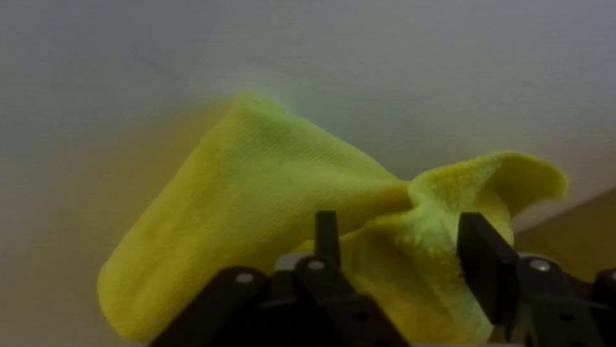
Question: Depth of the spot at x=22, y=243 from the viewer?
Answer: 9.8 inches

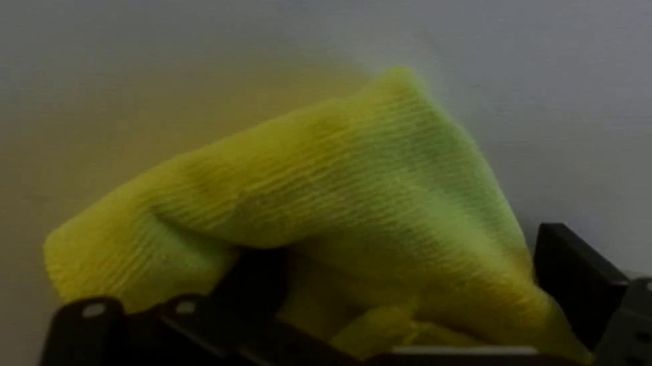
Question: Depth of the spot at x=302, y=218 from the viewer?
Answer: 4.6 inches

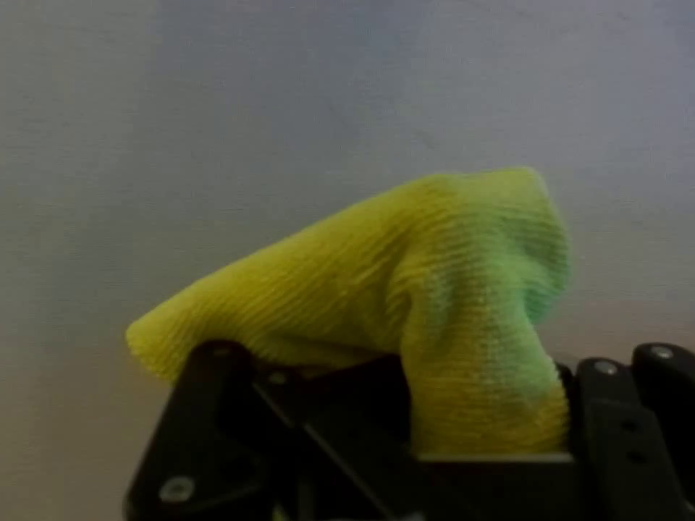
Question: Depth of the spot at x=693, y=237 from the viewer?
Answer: 11.9 inches

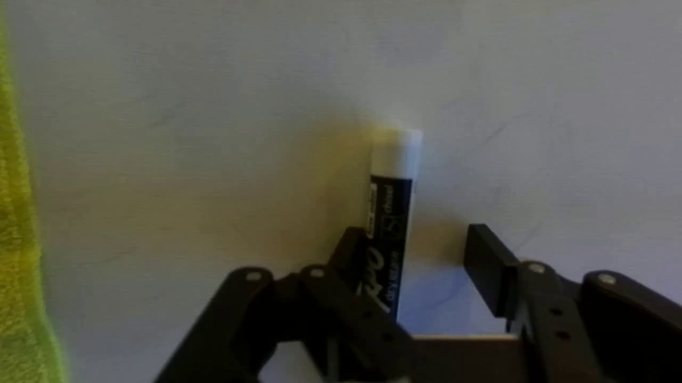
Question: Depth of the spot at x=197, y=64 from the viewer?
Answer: 5.8 inches

